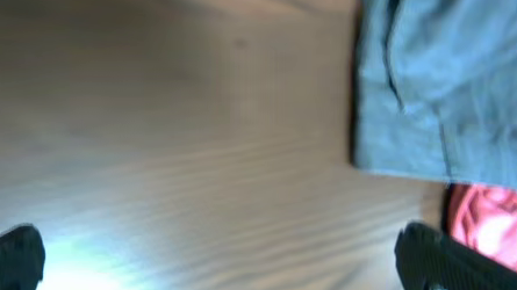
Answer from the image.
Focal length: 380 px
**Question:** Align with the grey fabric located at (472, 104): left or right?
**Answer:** right

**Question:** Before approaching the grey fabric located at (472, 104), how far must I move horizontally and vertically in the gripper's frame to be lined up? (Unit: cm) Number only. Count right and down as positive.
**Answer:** 22.4, 7.0

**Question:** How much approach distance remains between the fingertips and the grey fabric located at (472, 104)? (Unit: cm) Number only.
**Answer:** 23.1

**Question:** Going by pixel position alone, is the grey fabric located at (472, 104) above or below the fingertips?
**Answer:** above

